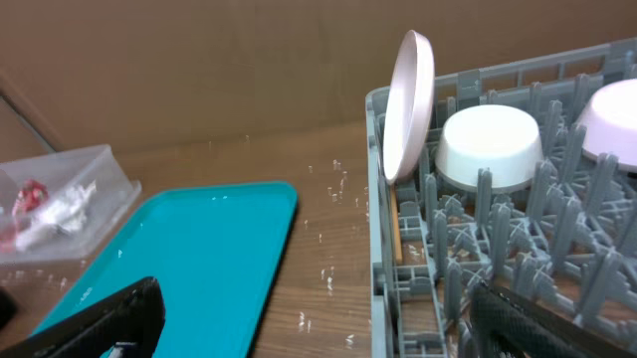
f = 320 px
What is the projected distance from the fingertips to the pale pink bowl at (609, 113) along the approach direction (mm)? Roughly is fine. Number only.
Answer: 263
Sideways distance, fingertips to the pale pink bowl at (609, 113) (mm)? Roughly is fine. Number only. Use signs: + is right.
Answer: 306
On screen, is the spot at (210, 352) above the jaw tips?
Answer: no
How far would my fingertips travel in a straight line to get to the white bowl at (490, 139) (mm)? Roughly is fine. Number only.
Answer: 323
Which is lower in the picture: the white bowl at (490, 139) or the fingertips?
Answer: the fingertips
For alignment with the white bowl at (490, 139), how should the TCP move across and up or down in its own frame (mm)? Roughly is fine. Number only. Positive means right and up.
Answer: (186, -36)
